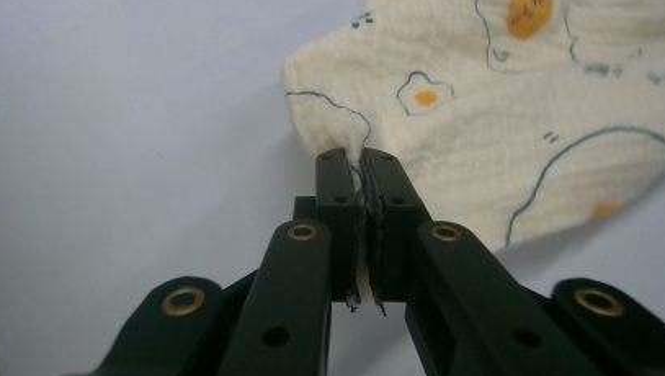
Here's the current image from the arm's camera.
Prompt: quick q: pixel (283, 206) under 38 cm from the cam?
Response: yes

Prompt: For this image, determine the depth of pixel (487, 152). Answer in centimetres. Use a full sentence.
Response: In camera coordinates, pixel (487, 152) has a depth of 15.7 cm.

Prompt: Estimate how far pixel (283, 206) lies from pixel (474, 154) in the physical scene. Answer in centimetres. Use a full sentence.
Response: The vector from pixel (474, 154) to pixel (283, 206) has a length of 8.7 cm.

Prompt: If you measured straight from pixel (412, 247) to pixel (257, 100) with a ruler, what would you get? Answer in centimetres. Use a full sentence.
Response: The segment joining pixel (412, 247) and pixel (257, 100) has a length of 13.0 cm.

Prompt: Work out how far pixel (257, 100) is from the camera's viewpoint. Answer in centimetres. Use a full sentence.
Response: Along the camera's viewing axis, pixel (257, 100) is 18.1 cm out.

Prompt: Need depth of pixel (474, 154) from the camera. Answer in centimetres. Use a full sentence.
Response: Pixel (474, 154) has a depth from the camera of 15.7 cm.

